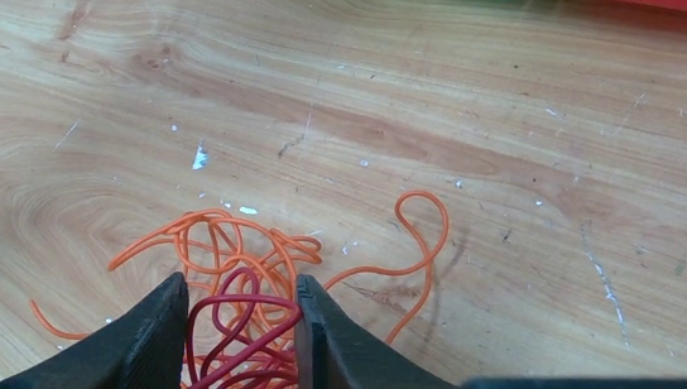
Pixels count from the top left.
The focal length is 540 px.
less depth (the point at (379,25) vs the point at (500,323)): The point at (500,323).
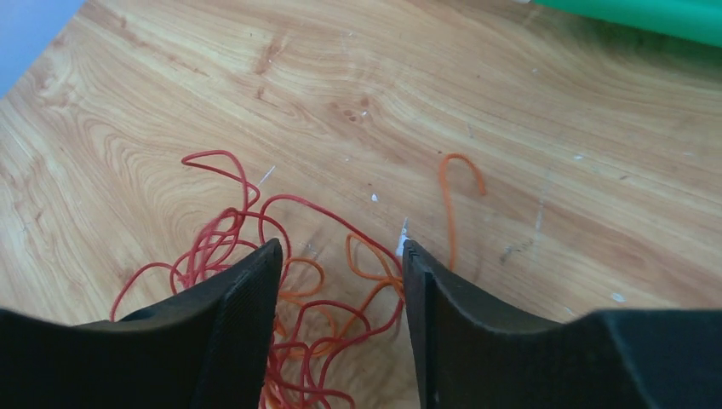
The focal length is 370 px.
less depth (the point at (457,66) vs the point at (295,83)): The point at (457,66).
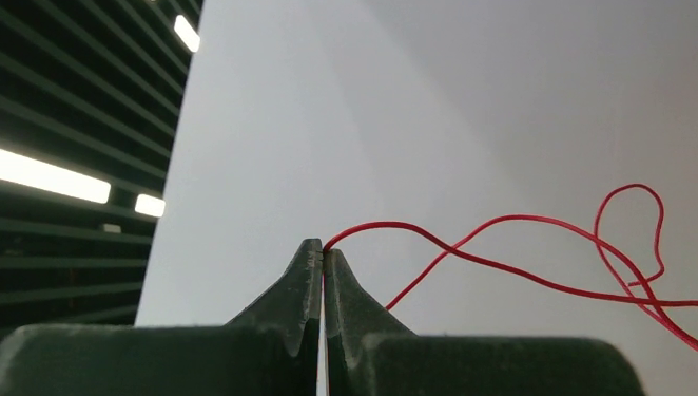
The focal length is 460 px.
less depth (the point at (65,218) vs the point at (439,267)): The point at (439,267).
